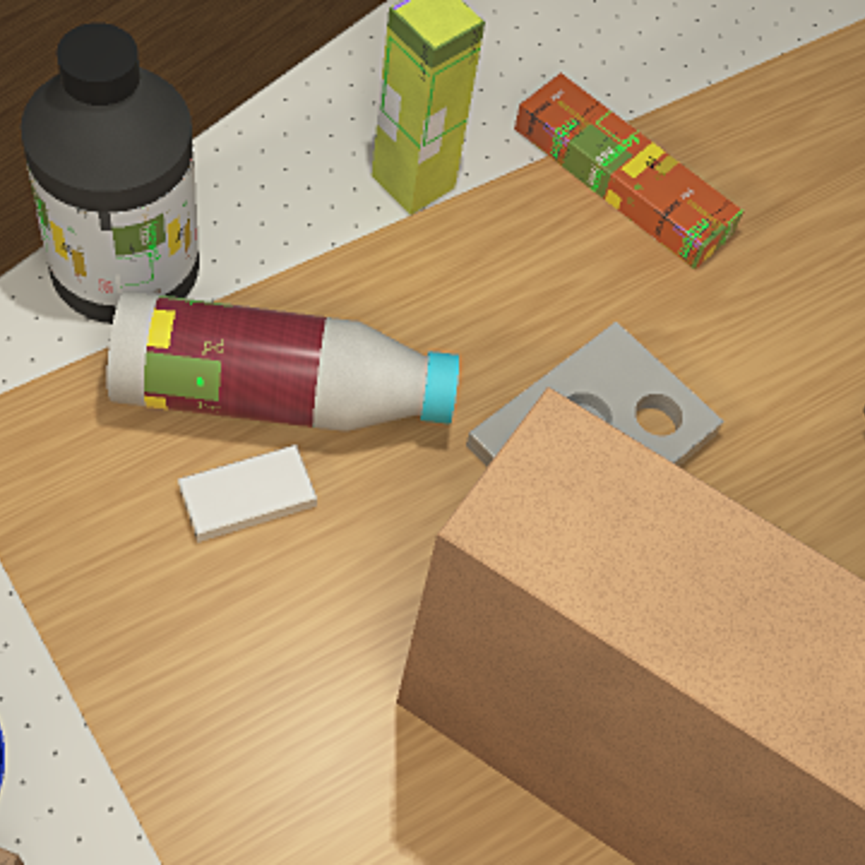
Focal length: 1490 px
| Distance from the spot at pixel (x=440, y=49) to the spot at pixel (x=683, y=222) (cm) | 15.4 cm |
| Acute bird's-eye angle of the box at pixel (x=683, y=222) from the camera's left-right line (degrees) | 43 deg |
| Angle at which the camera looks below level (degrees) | 60 deg |
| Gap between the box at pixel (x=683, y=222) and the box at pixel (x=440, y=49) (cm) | 4.9 cm |
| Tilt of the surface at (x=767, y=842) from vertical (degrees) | 0 deg |
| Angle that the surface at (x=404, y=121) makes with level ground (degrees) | 90 deg |
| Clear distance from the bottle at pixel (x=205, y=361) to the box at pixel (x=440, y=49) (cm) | 8.6 cm |
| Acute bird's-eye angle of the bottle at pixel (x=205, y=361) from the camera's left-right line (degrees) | 5 deg |
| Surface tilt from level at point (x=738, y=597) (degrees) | 0 deg |
